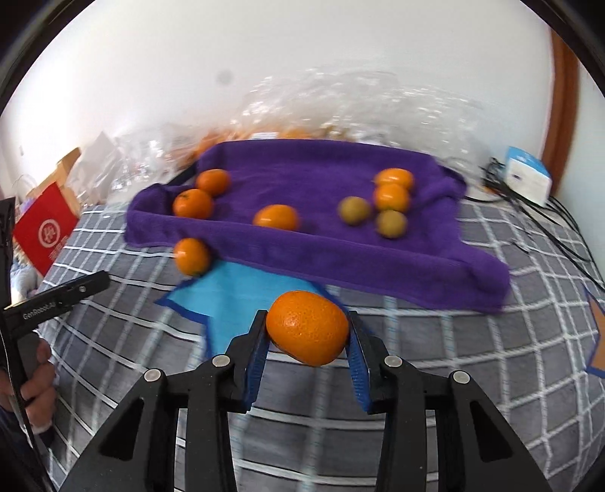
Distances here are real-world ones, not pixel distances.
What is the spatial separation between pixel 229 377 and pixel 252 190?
0.777 feet

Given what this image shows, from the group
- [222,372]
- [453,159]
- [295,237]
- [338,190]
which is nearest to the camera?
[222,372]

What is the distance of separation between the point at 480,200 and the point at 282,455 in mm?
339

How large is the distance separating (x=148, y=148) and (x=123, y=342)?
357 millimetres

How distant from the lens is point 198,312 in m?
0.16

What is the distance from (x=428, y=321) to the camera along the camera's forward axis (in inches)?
5.63

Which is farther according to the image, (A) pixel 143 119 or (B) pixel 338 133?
(A) pixel 143 119

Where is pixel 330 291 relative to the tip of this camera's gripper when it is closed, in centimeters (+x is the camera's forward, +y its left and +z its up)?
(4.0, -1.6, 1.2)

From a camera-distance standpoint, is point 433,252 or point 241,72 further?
point 241,72

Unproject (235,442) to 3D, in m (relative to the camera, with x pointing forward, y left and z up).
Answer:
(0.096, 0.040, -0.103)

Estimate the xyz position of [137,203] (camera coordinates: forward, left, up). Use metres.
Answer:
(0.216, 0.199, 0.064)

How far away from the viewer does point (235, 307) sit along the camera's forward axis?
0.16 m

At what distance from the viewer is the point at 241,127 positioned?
0.37 meters

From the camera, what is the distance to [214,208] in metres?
0.25

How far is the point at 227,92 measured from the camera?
385mm

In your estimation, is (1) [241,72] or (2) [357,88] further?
(1) [241,72]

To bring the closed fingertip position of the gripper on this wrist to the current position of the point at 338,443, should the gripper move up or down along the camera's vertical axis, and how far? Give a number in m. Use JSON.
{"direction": "down", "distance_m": 0.063}

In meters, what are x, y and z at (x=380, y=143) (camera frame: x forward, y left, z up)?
(0.298, -0.106, 0.166)

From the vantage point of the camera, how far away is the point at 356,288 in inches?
6.52

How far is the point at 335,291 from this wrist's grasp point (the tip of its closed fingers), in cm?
4.5

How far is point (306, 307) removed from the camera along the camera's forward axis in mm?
99

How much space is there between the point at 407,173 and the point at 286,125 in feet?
0.78

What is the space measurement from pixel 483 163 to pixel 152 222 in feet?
1.94

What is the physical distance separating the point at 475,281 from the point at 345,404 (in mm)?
119

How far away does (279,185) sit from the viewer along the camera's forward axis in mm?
272

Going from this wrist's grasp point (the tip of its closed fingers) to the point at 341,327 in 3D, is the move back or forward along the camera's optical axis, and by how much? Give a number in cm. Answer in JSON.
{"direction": "back", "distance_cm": 3.1}

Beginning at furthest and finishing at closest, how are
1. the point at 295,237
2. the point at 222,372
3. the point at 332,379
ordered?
the point at 295,237 > the point at 332,379 > the point at 222,372
